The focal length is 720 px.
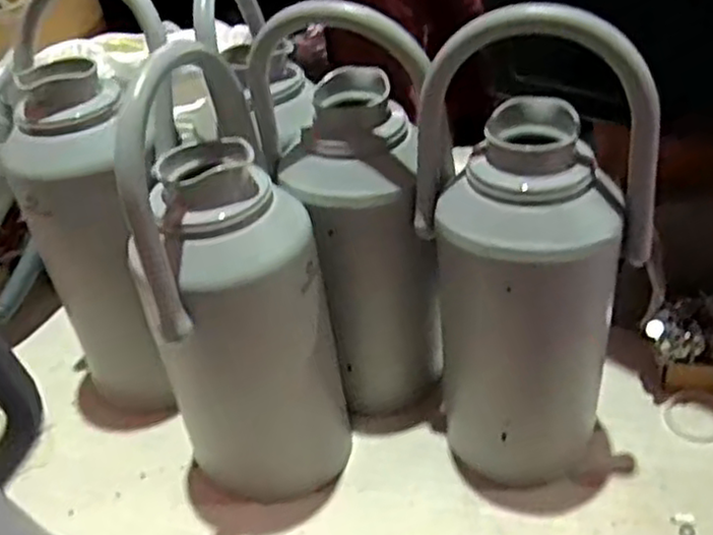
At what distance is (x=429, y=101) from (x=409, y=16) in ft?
2.772

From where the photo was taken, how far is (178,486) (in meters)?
0.754

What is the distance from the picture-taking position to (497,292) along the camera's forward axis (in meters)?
0.613

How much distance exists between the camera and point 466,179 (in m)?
0.599

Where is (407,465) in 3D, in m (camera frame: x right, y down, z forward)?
(0.053, 0.205, 0.750)

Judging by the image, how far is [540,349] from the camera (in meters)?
0.649

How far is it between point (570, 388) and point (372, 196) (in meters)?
0.265

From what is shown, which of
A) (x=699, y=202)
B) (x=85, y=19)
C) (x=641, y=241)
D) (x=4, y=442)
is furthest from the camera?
(x=85, y=19)

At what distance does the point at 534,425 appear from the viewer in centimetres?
69.2

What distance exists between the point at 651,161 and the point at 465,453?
347 millimetres

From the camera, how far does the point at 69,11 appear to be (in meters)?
1.243

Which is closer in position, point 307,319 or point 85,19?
point 307,319

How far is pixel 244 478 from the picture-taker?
0.704m

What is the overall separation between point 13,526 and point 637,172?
0.522 meters

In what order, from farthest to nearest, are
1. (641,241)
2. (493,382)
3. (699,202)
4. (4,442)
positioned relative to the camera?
1. (699,202)
2. (493,382)
3. (641,241)
4. (4,442)

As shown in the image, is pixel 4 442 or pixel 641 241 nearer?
pixel 4 442

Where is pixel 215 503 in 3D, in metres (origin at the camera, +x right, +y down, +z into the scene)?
(-0.143, 0.239, 0.731)

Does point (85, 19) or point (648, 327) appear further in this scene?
point (85, 19)

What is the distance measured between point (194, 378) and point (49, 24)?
2.898 ft

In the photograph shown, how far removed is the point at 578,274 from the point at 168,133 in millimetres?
413

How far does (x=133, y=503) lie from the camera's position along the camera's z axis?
746mm

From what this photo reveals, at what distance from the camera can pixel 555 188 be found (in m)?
0.572

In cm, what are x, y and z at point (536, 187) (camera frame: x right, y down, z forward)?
(14.4, -6.4, 57.6)
